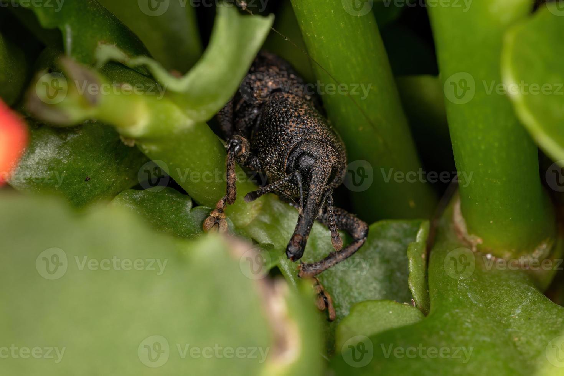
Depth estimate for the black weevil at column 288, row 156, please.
4.4 cm.

